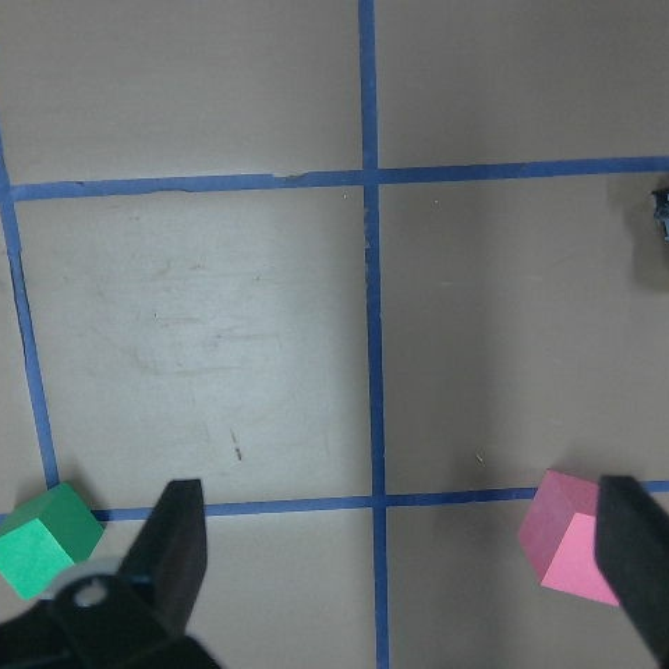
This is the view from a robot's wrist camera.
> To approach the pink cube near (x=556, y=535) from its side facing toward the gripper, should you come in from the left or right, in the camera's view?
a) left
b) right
a) left
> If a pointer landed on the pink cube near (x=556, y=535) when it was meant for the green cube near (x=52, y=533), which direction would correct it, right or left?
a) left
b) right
a) left
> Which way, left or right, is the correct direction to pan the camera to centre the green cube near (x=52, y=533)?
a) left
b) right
a) left
